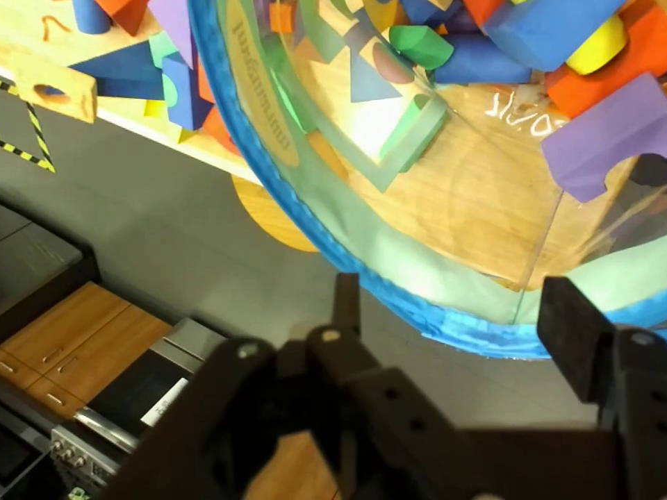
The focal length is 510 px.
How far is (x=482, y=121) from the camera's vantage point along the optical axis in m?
0.375

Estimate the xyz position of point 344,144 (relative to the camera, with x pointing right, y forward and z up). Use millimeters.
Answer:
(7, 324, 67)

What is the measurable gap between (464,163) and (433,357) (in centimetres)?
184.8

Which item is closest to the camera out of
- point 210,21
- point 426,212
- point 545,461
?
point 545,461

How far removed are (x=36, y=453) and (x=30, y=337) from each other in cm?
65.6

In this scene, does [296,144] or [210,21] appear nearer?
[210,21]

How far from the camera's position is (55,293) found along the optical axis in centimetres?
304.9

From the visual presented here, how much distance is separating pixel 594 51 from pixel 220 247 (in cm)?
236.7

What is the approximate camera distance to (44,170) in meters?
3.032

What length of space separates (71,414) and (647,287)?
278.9 cm

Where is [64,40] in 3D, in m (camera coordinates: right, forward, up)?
(-0.356, 0.700, 0.278)

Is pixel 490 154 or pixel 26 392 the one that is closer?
pixel 490 154

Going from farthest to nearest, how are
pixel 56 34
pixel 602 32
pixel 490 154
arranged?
pixel 56 34 > pixel 490 154 > pixel 602 32

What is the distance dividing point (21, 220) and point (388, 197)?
3658 millimetres

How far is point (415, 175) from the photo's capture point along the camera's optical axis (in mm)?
340

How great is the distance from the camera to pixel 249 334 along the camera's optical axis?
2.796 metres

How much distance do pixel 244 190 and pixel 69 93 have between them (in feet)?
2.008

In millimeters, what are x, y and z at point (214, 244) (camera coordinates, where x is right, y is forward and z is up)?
(-584, 2550, 25)

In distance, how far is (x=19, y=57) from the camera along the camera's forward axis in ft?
1.694

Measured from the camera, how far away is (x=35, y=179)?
312.4 centimetres

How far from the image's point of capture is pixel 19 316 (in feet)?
9.421

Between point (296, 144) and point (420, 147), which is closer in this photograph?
point (296, 144)

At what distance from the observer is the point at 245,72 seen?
0.827 ft
